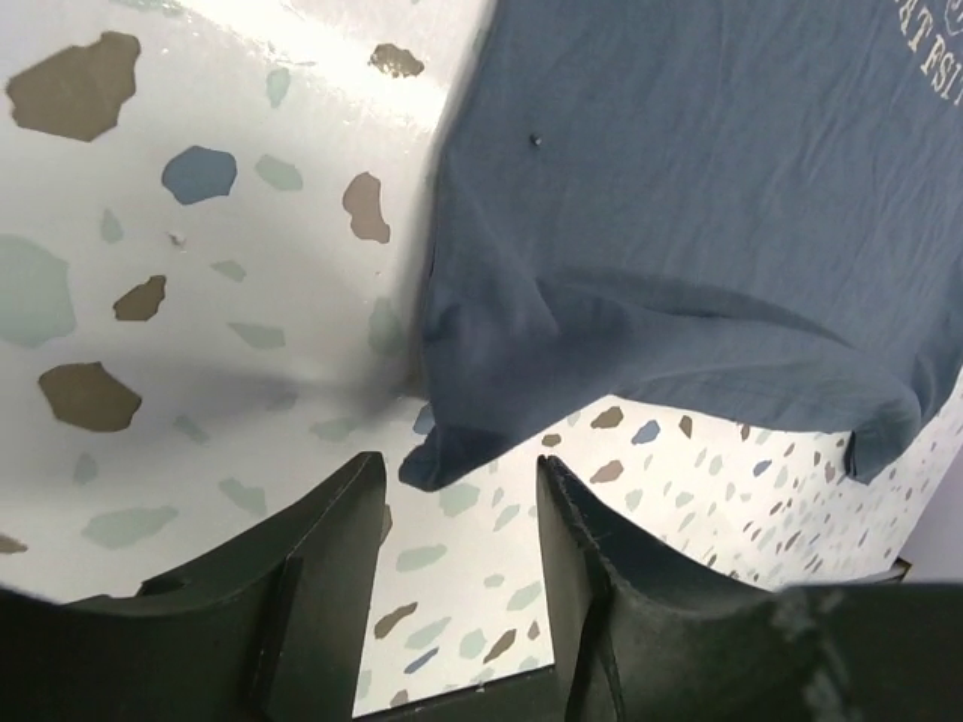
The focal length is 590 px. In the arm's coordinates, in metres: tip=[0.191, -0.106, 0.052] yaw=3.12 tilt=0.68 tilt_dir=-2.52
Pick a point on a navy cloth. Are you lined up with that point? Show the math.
Navy cloth: at (700, 206)
Where the gripper would land, going straight down: (384, 392)
Error right in the picture ≈ 0.138 m
Error up in the picture ≈ 0.043 m
Picture right, in the arm's axes = (cos(yaw), sin(yaw)) = (cos(3.12), sin(3.12)) = (-1.000, 0.022)
Picture up, in the arm's axes = (-sin(yaw), cos(yaw)) = (-0.022, -1.000)
Move = error right × picture right + error up × picture up = 0.138 × (-1.000, 0.022) + 0.043 × (-0.022, -1.000) = (-0.139, -0.040) m
Goal = tip + move = (0.191, -0.106) + (-0.139, -0.040) = (0.052, -0.146) m
Distance to move = √((-0.139)² + (-0.040)²) = 0.145 m
Lined up (within 0.02 m)? 0.145 ≥ 0.02, so no
